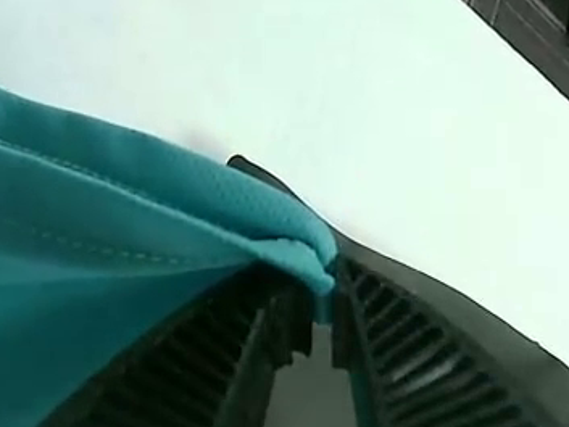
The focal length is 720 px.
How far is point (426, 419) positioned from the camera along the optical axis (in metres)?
0.09

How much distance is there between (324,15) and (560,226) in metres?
0.18

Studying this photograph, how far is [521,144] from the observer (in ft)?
1.29

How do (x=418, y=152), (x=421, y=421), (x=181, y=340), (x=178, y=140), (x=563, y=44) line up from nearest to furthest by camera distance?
(x=421, y=421), (x=181, y=340), (x=178, y=140), (x=418, y=152), (x=563, y=44)

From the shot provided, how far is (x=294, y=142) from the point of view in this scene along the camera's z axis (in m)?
0.32

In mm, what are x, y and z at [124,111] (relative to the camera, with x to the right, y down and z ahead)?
(-59, -38, 278)

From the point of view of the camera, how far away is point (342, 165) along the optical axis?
32.6 cm

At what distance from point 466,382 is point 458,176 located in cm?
27.7

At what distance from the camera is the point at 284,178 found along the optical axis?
30.9 centimetres

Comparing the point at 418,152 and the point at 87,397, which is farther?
the point at 418,152

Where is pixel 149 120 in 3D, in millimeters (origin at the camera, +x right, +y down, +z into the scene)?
(-51, -36, 282)

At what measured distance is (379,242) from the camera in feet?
1.07

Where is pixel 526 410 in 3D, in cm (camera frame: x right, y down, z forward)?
(3.0, 2.5, 9.0)

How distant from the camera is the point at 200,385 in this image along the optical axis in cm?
10.0

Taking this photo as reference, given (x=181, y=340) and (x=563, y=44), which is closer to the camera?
(x=181, y=340)

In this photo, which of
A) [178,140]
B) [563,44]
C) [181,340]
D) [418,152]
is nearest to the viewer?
[181,340]

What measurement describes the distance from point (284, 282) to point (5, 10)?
0.18 m

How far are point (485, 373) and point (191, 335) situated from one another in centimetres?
4.3

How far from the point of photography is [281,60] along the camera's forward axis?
321 millimetres

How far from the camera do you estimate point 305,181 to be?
1.028 ft

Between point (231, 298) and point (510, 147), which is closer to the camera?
point (231, 298)

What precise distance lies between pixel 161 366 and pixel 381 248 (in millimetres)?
230

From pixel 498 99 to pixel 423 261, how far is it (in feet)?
0.38
